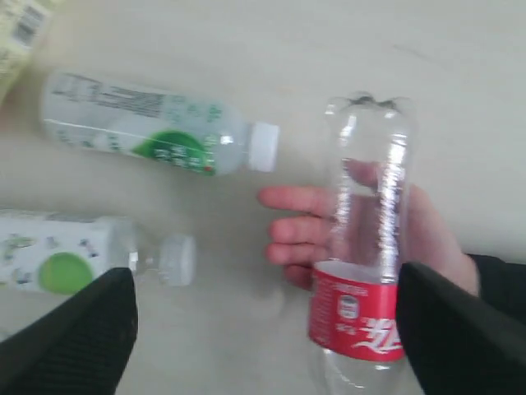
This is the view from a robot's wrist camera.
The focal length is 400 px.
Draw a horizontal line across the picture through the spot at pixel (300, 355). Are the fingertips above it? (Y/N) Y
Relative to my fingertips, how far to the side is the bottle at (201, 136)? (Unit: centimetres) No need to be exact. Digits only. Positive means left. 4
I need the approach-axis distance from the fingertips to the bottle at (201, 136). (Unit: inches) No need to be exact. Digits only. 7
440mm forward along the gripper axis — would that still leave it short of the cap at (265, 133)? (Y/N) N
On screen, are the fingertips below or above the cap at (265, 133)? below
